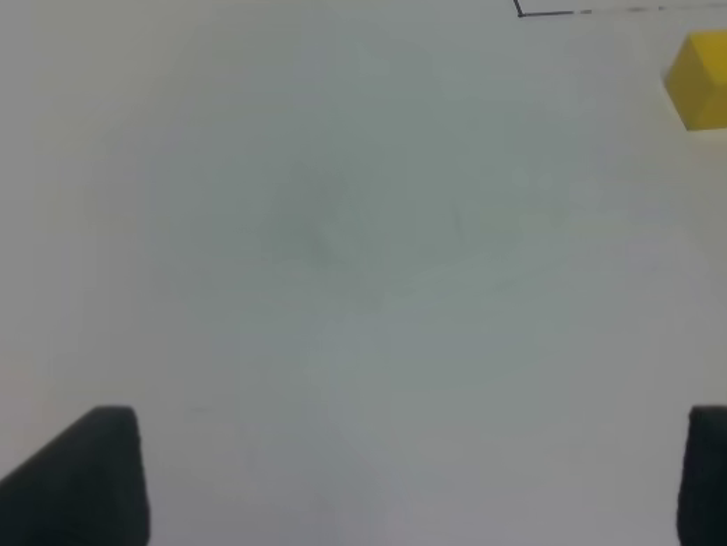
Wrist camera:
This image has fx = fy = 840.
Is the yellow cube at 723,74 sitting left or right of the fingertips?
Right.
How far forward of the tool tip is the yellow cube at 723,74, along the tool axis in cm?
Roughly 35.3 cm.
